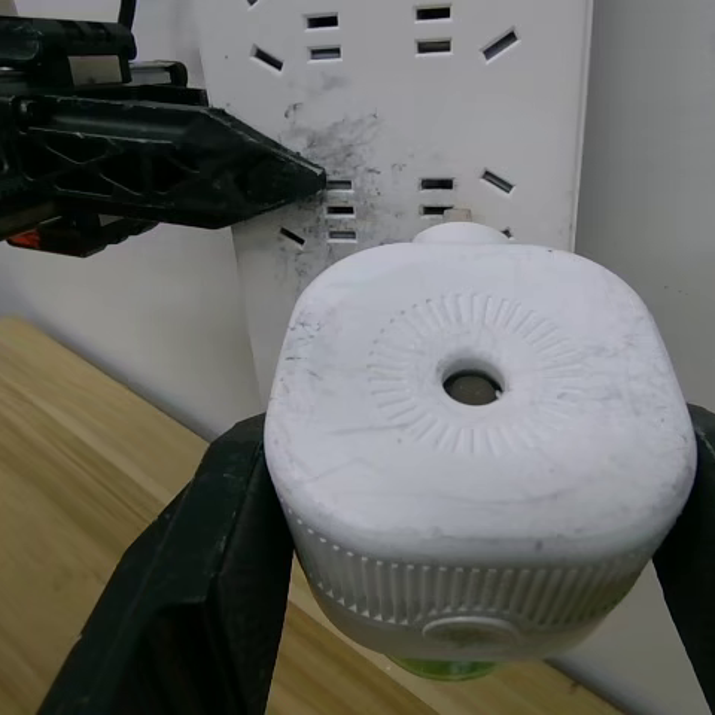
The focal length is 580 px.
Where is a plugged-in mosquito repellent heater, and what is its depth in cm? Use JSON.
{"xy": [481, 446], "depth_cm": 7.0}
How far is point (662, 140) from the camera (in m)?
0.17
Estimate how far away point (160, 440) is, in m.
0.43
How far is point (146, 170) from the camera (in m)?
0.14
